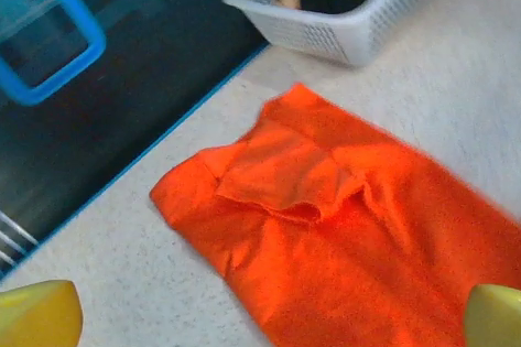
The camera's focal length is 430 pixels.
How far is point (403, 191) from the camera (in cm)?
42.3
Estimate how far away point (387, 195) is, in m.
0.42
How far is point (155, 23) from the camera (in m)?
0.60
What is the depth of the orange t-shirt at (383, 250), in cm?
39.5
